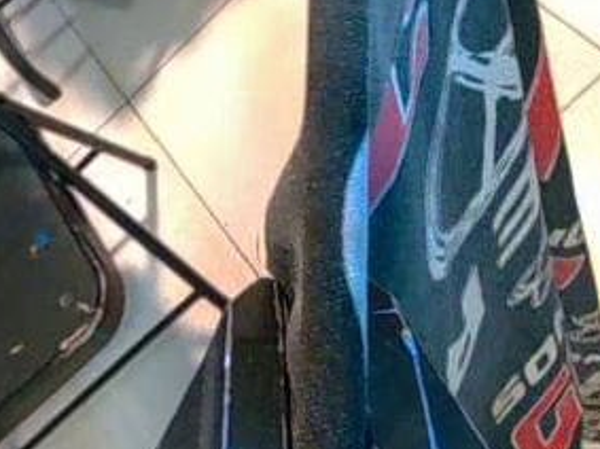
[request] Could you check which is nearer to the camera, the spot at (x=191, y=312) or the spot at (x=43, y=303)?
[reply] The spot at (x=43, y=303)
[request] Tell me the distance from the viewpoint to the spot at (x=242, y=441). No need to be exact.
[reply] 8 cm
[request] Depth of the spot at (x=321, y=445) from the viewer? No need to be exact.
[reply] 7 cm
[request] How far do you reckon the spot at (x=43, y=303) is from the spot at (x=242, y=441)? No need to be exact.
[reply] 89 cm
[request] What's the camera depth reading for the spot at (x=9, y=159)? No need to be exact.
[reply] 101 cm
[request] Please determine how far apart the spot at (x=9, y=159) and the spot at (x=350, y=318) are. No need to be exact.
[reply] 100 cm
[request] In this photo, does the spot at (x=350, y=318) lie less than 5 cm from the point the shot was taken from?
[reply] No
